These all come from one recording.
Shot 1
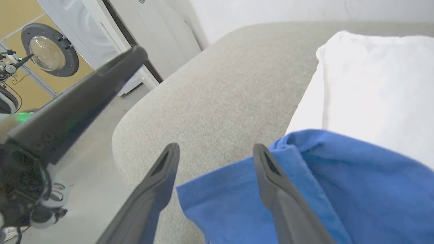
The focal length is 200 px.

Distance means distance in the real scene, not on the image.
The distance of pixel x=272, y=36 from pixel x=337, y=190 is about 0.351 m.
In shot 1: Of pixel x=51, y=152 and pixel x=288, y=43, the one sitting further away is pixel x=288, y=43.
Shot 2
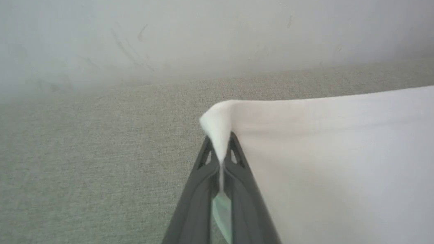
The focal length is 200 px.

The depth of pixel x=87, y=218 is 0.167 m.
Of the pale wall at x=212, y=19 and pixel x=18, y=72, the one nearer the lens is the pale wall at x=212, y=19.
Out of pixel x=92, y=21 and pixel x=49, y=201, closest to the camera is pixel x=49, y=201.
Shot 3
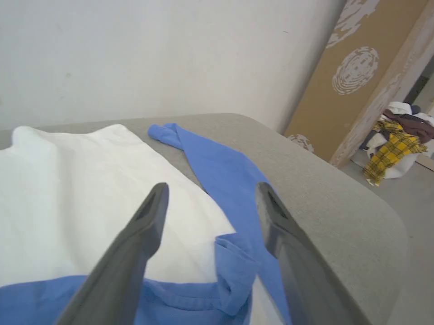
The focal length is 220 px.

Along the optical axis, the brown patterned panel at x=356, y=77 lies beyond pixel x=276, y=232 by 0.689 m.
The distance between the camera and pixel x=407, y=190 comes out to 1.152 m.
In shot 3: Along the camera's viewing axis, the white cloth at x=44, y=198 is 0.216 m out.
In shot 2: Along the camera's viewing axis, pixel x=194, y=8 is 0.253 m out.
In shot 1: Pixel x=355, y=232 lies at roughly 0.112 m from the camera.
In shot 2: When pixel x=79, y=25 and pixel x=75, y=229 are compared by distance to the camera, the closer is pixel x=75, y=229.
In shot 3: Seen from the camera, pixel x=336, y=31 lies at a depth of 0.771 m.
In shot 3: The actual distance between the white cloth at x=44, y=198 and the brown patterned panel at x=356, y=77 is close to 0.926 m.
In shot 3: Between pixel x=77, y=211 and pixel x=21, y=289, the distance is 0.095 m.
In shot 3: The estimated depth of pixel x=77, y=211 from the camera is 0.214 m.
